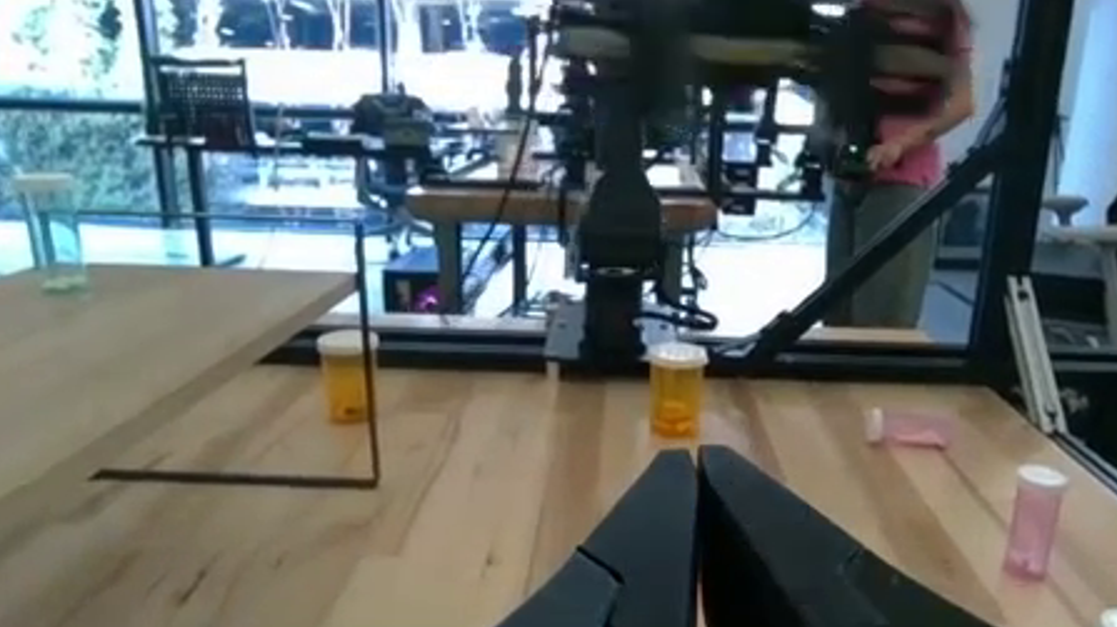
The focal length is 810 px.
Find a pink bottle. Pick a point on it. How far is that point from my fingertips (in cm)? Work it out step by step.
Where the fingertips would meet: at (693, 484), depth ~ 11.0 cm
Pink bottle: at (1040, 483), depth ~ 44.6 cm
Ahead = object depth - fingertip depth = 44.6 - 11.0 = 33.6 cm
Right of the fingertips ~ 22.4 cm
Down from the fingertips ~ 5.9 cm
Distance = sqrt(ahead**2 + right**2 + down**2) = sqrt(33.6**2 + 22.4**2 + 5.9**2) = 40.8 cm
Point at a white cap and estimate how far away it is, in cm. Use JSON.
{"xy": [673, 355], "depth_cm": 63.3}
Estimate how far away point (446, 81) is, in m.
3.776
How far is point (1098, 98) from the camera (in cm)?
351.4
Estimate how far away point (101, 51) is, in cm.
374.9
